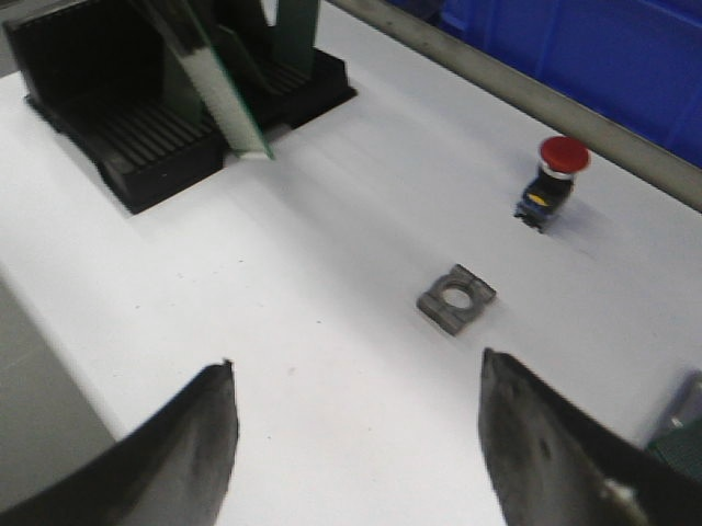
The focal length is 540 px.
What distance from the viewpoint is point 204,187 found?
18.47 inches

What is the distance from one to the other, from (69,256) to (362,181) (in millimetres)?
245

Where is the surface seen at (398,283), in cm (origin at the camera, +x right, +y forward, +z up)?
(3.4, 41.7, -2.5)

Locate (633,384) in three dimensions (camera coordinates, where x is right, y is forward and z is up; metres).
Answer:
(0.193, 0.376, -0.092)

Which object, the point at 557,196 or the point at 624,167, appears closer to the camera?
the point at 557,196

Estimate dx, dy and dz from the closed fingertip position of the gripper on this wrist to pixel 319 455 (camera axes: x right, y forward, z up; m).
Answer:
(-0.023, 0.218, -0.095)

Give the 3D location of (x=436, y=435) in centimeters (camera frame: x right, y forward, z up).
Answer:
(5.2, 34.7, -11.9)

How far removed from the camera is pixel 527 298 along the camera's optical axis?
41.4 centimetres

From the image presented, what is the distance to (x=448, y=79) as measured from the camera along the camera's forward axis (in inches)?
22.83

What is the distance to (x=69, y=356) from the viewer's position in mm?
368

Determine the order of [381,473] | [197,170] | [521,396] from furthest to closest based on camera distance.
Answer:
1. [197,170]
2. [381,473]
3. [521,396]

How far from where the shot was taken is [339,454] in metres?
0.337

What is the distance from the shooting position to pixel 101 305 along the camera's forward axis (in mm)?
393

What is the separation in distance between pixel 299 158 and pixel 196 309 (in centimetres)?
17.6

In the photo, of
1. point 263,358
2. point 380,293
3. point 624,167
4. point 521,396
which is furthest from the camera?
point 624,167

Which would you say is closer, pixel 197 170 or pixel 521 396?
pixel 521 396

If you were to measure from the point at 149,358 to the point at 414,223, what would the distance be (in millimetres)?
230

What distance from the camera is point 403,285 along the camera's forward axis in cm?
41.6

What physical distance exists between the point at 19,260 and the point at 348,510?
0.307m

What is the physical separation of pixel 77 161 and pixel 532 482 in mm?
493

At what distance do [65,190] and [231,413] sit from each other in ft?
1.385

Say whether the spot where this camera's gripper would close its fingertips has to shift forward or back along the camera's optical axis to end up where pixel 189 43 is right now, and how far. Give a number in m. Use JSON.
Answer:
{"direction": "forward", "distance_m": 0.092}

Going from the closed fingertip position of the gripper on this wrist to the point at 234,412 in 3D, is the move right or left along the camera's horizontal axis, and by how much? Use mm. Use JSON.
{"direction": "left", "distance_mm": 26}

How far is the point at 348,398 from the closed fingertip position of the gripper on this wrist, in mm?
251

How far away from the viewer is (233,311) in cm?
39.5

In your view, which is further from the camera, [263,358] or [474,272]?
[474,272]

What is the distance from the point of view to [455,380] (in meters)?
0.371
